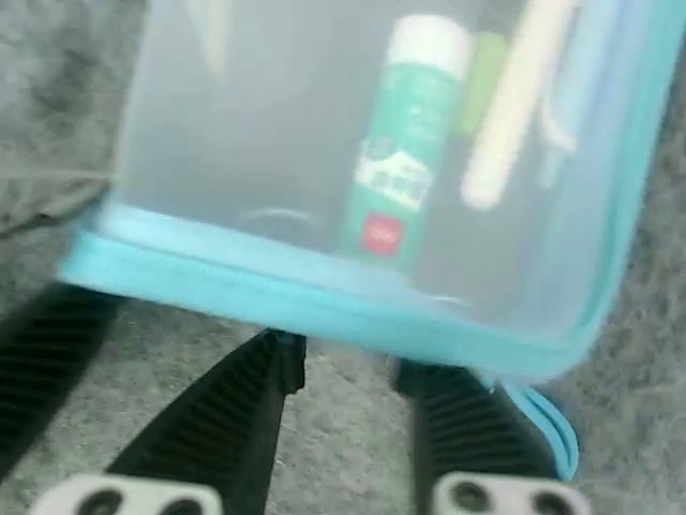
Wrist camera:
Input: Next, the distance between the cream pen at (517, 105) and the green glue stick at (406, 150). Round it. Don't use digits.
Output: four centimetres
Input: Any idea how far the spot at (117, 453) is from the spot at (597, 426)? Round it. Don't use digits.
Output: twenty-two centimetres
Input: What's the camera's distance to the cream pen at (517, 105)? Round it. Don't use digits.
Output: sixteen centimetres
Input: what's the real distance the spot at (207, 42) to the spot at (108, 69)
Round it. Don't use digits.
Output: four centimetres
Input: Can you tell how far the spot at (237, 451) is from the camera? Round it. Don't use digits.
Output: eight centimetres
